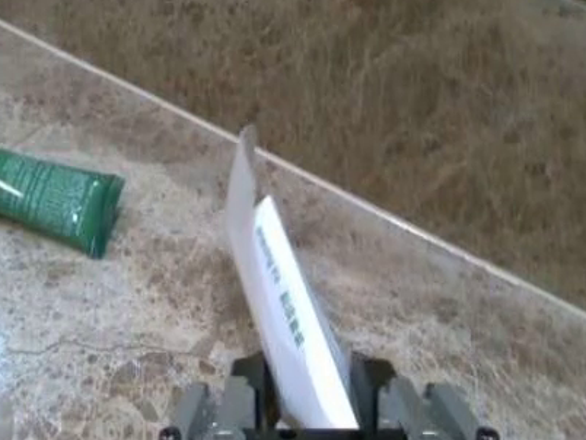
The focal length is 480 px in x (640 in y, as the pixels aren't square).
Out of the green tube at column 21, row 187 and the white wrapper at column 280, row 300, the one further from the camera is the green tube.
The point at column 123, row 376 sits 8 inches from the camera.
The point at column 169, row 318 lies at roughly 9 inches from the camera.
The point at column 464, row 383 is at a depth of 10 inches.
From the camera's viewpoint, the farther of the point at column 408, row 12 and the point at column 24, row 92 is the point at column 24, row 92.
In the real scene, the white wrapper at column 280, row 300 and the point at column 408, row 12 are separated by 5 inches, point to point.
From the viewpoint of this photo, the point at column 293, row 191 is 12 inches away.
